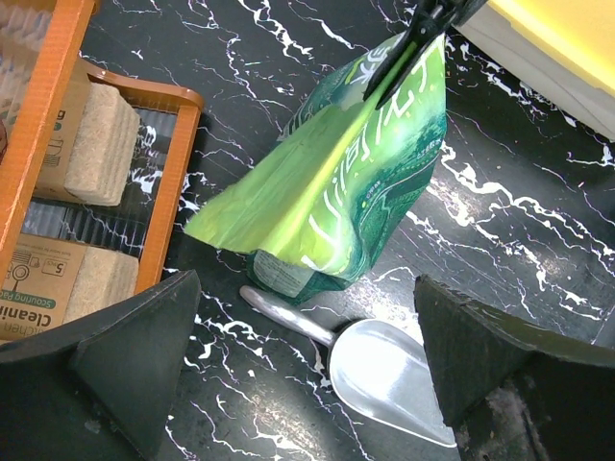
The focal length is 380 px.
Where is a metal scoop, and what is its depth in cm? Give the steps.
Position in the image: (379, 370)
Opposite edges: (335, 392), (372, 319)
Size in the image = sqrt((372 - 335)**2 + (392 - 319)**2) = 82 px
Real size ~ 7.0 cm
Depth = focal length * real size / size in the image = 380 * 7.0 / 82 = 32.4 cm
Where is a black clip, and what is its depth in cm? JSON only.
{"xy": [434, 16], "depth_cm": 18.4}
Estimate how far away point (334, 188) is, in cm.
20.8
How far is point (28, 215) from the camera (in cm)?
37.1
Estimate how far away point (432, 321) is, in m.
0.12
